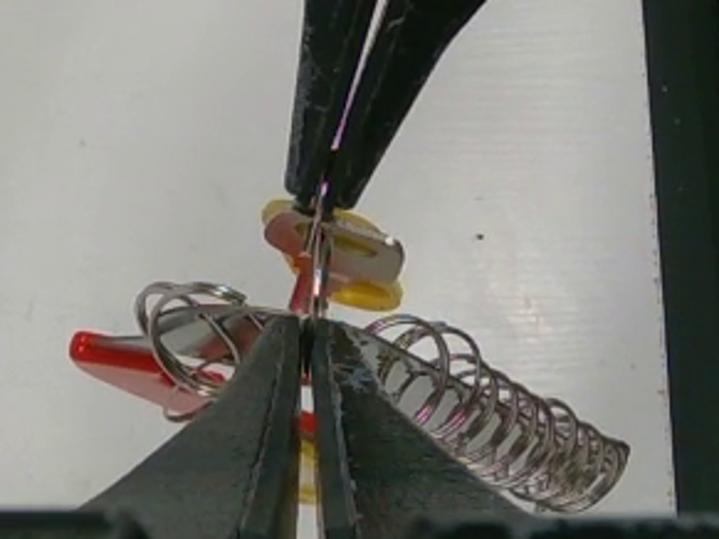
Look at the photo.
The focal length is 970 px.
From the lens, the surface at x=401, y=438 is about 9.8 cm away.
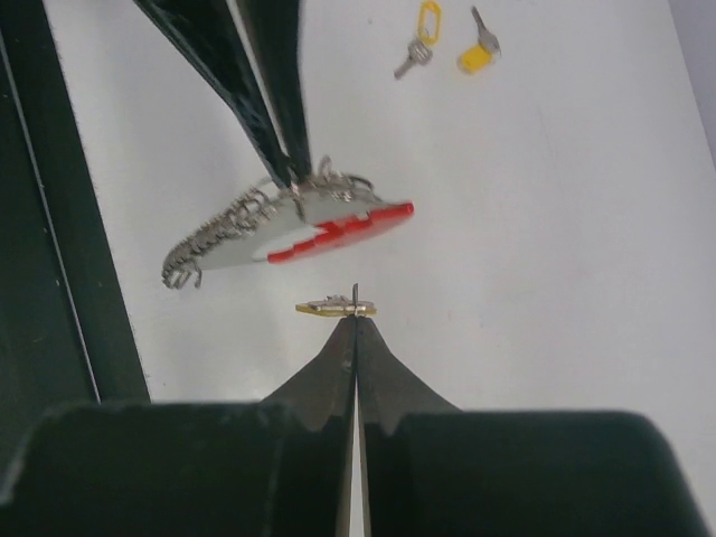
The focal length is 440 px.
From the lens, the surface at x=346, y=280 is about 39.2 cm away.
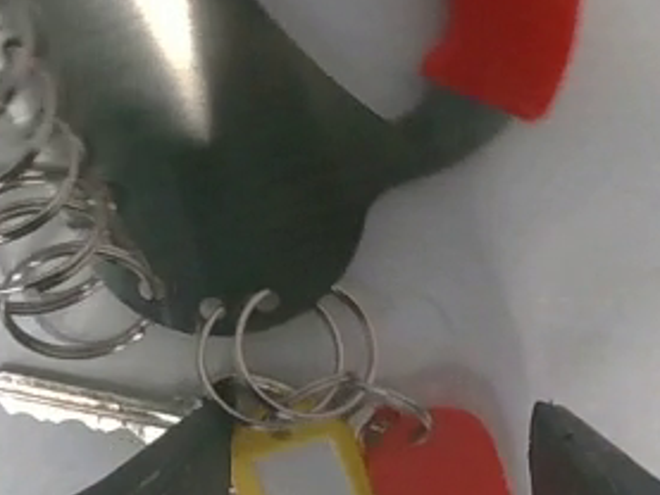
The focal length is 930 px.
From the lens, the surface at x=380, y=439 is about 15.2 cm away.
